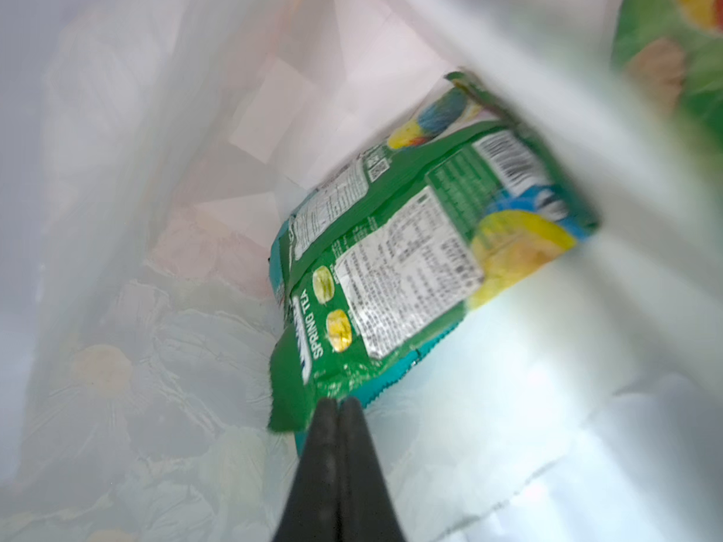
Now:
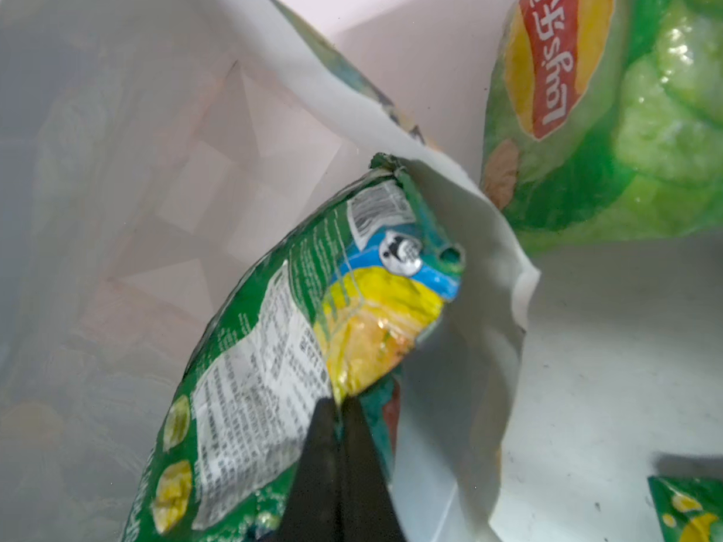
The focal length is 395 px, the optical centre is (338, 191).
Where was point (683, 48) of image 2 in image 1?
out of view
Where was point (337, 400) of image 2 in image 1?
moved
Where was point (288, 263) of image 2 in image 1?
[431, 188]
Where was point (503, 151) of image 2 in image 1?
[652, 56]
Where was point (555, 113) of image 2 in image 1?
out of view
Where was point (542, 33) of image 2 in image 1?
out of view
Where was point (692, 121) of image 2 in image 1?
out of view
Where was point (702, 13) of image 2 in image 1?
out of view
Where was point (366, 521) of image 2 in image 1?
on the gripper
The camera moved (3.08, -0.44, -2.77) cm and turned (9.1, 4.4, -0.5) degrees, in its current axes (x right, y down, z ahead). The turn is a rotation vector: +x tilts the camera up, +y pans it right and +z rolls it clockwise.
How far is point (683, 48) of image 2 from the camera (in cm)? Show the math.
In image 1: out of view, so can't triangulate
Estimated depth ≈ 10.2 cm
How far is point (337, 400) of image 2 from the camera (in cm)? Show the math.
In image 1: it moved, so can't triangulate
Estimated depth ≈ 8.8 cm
